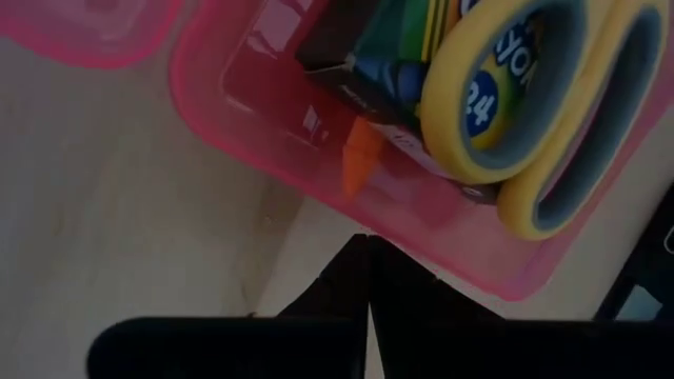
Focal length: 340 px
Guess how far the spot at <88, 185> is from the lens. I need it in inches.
3.7
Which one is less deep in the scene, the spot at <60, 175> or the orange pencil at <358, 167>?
spot at <60, 175>
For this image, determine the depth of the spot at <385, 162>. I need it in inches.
4.8
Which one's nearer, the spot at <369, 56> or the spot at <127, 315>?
spot at <369, 56>
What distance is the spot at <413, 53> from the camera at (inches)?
3.1
